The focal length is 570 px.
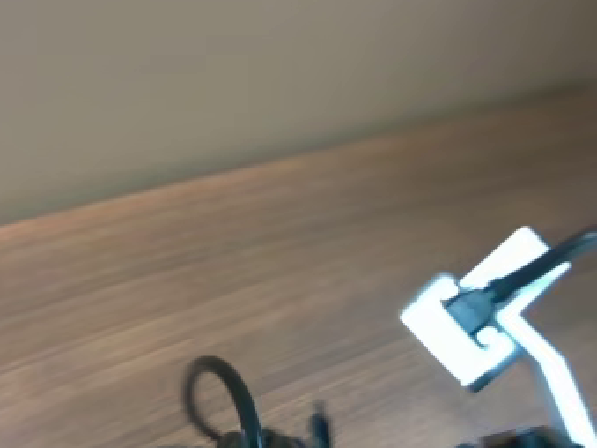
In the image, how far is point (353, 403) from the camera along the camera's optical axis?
43.0 cm

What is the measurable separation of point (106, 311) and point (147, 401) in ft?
0.277

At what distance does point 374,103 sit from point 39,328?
42.1 cm

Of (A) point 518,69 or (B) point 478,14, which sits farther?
(A) point 518,69

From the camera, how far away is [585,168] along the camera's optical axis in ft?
2.331

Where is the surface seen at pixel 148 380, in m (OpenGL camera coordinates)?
(-0.110, -0.115, -0.407)

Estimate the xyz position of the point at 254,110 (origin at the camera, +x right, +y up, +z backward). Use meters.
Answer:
(-0.044, 0.109, -0.561)

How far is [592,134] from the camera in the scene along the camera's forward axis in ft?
2.518

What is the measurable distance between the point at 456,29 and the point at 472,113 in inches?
5.46

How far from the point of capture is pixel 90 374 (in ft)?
1.316

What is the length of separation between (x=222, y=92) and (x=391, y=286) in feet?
0.764

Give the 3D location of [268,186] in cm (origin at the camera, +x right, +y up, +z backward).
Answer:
(-3.1, 3.7, -57.5)

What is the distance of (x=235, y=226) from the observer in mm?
529

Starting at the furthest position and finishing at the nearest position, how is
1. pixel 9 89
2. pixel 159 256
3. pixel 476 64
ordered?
pixel 476 64
pixel 159 256
pixel 9 89

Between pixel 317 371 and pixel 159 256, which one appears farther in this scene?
pixel 159 256

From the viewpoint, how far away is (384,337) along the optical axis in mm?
478

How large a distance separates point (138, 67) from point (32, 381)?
254mm

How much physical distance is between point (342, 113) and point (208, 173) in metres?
0.164

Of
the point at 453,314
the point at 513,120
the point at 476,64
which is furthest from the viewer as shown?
the point at 513,120

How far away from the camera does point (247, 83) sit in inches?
21.00

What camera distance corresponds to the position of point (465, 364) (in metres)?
0.196

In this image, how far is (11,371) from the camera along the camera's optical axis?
0.389 m
